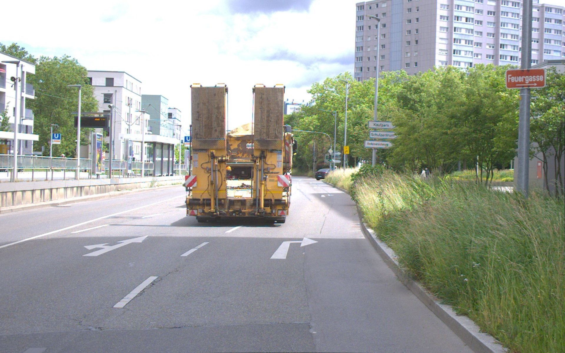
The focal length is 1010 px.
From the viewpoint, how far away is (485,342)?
8.28 metres

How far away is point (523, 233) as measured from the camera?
10.9 metres

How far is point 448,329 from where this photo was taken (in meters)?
9.53

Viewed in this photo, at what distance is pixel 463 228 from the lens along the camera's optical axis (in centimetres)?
1089

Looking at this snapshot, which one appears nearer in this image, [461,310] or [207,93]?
[461,310]

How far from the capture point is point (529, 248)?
400 inches

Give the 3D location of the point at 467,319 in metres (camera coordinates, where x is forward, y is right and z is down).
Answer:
(9.42, 1.75, 1.37)

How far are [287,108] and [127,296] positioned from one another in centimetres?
1313

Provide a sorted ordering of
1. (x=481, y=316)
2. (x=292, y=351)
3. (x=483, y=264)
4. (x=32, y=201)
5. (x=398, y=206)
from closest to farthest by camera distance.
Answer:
(x=292, y=351) → (x=481, y=316) → (x=483, y=264) → (x=398, y=206) → (x=32, y=201)

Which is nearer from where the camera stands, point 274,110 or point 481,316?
point 481,316

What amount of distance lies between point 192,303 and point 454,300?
2.91m

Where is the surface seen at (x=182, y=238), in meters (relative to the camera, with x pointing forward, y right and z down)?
(20.87, -2.02, 1.34)

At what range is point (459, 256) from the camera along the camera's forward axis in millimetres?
10303

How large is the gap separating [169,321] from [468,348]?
9.80ft

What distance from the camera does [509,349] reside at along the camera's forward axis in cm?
793

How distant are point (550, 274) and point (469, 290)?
1.63 meters

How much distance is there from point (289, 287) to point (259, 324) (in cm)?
304

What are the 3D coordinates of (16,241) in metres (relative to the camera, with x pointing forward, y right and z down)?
(19.51, -5.11, 1.33)

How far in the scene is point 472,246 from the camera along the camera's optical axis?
34.9 feet

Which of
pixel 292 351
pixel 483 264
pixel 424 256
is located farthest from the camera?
pixel 424 256

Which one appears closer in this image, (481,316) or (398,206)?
(481,316)

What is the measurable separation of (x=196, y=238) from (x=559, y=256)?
38.8 ft

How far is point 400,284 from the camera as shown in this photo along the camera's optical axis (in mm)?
13129
